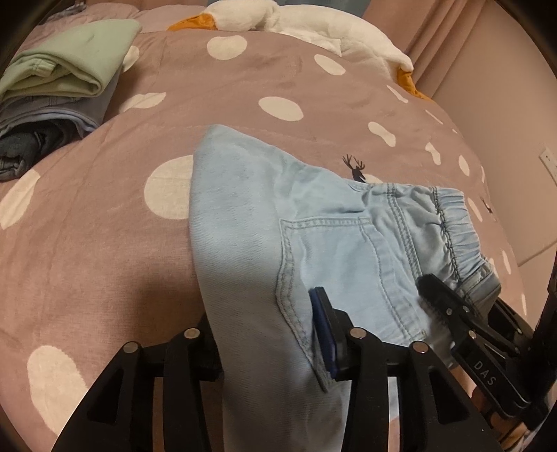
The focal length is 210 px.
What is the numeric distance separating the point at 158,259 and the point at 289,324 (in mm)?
90

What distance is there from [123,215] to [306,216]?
0.129 m

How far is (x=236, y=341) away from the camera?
0.075 m

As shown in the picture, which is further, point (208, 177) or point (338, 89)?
point (338, 89)

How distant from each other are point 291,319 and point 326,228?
71 millimetres

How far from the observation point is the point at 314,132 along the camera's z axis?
0.253 metres

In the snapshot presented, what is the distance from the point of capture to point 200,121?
0.198 metres

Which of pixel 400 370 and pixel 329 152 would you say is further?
pixel 329 152

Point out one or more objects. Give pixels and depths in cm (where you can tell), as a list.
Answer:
- mint green garment (70, 66)
- dusty pink bedspread (104, 216): 11.8 cm

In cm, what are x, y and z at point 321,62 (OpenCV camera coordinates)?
(8.4, -33.4, 29.9)

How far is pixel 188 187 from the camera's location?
15.3 centimetres

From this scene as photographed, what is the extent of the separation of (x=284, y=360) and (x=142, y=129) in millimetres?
234

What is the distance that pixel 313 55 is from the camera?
0.966 ft

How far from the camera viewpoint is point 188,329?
3.03 inches

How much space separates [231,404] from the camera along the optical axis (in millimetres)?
66

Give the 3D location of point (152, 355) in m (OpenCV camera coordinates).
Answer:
(-0.048, 0.045, 0.063)

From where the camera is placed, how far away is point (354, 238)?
14.6 centimetres

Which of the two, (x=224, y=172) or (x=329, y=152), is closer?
(x=224, y=172)
